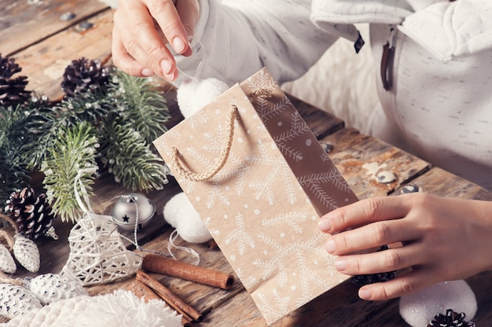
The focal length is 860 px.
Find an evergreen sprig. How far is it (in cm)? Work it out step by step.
Location: (69, 168)
Opposite edges: (61, 219), (79, 123)
Apparent size = √((79 - 61)² + (219 - 123)²) = 98 px
Physical size ≈ 9.5 cm
Distance = focal length · physical size / apparent size = 860 · 9.5 / 98 = 83.4 cm
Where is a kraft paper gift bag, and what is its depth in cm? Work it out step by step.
Location: (260, 192)
Opposite edges: (222, 95), (305, 303)
Apparent size = √((305 - 222)² + (303 - 95)²) = 224 px
Physical size ≈ 17.9 cm
Distance = focal length · physical size / apparent size = 860 · 17.9 / 224 = 68.7 cm
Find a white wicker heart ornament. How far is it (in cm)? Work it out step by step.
Location: (97, 245)
Opposite edges: (78, 171), (108, 281)
Apparent size = √((108 - 78)² + (281 - 171)²) = 114 px
Physical size ≈ 10.1 cm
Distance = focal length · physical size / apparent size = 860 · 10.1 / 114 = 76.2 cm
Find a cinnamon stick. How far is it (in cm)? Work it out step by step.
Location: (187, 271)
Opposite edges: (143, 260), (233, 282)
Apparent size = √((233 - 143)² + (282 - 260)²) = 93 px
Physical size ≈ 8.2 cm
Distance = focal length · physical size / apparent size = 860 · 8.2 / 93 = 75.8 cm
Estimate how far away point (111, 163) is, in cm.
86.5
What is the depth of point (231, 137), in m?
0.676
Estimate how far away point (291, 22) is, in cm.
93.7
